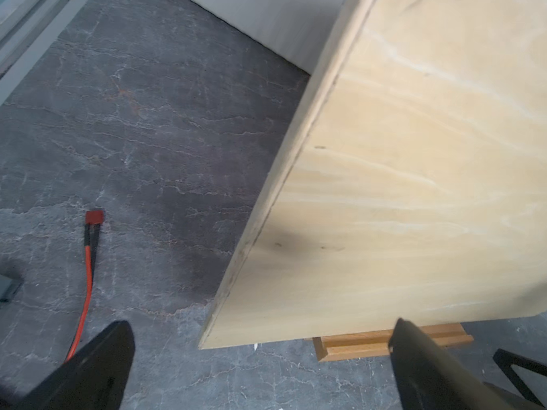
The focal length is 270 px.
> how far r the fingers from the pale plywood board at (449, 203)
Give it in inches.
approx. 3.8 inches
